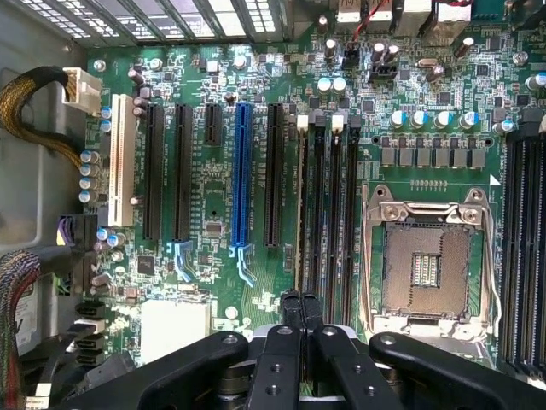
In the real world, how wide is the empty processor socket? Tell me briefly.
Edge to edge, the empty processor socket spans 5.0 centimetres.

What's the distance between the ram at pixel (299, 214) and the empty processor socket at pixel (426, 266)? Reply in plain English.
Straight-line distance, the ram to the empty processor socket: 8.4 centimetres.

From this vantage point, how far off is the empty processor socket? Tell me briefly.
The empty processor socket sits 20.5 centimetres from the camera.

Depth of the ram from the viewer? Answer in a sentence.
Judging by eye, the ram is 21.3 centimetres from the camera.

